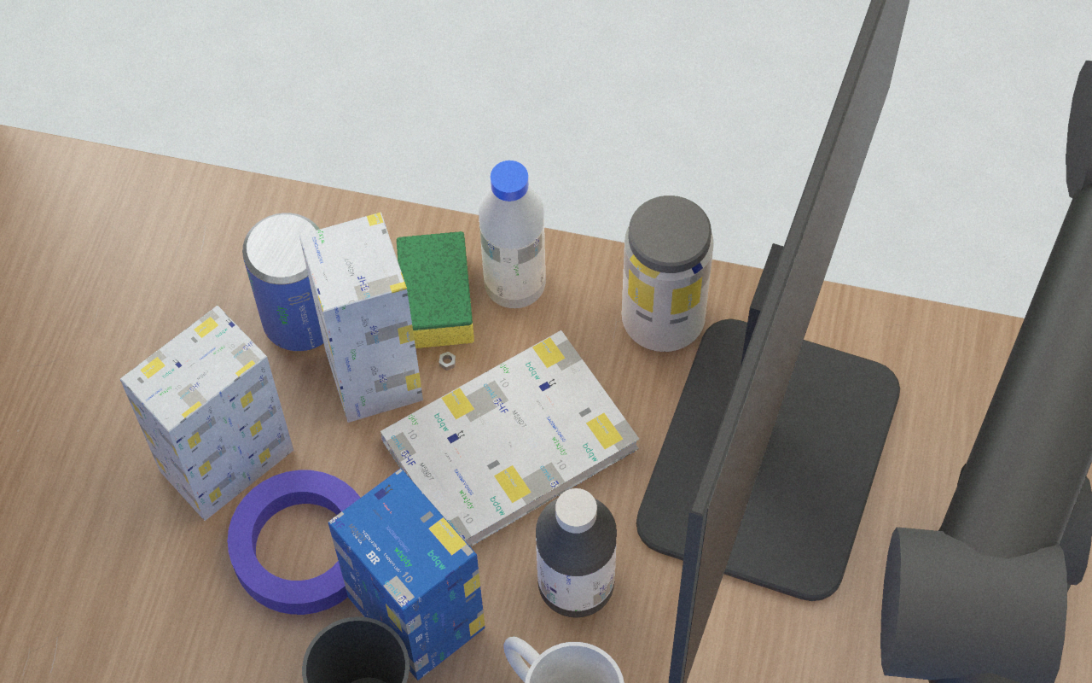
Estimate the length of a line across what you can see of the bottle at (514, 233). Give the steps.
Actual span: about 5.1 cm
Edge pixels: (480, 235), (543, 233)
Apparent span = sqrt((543 - 480)^2 + (235 - 233)^2) = 63 px
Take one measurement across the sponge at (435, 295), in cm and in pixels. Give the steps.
Actual span: about 9.6 cm
Edge pixels: (429, 234), (440, 345)
Apparent span = sqrt((440 - 429)^2 + (345 - 234)^2) = 112 px
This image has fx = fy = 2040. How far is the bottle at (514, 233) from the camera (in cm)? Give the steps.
Distance from the camera = focal length * actual span / apparent span = 2040 * 5.1 / 63 = 165.1 cm
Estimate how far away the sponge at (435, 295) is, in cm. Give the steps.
Distance from the camera = focal length * actual span / apparent span = 2040 * 9.6 / 112 = 174.9 cm
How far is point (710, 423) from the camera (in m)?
1.667
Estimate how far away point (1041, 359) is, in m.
1.138
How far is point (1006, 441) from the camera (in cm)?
112.9
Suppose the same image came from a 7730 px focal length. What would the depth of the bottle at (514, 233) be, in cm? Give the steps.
Distance from the camera = focal length * actual span / apparent span = 7730 * 5.1 / 63 = 625.8 cm
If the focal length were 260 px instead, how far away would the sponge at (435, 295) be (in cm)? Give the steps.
Distance from the camera = focal length * actual span / apparent span = 260 * 9.6 / 112 = 22.3 cm
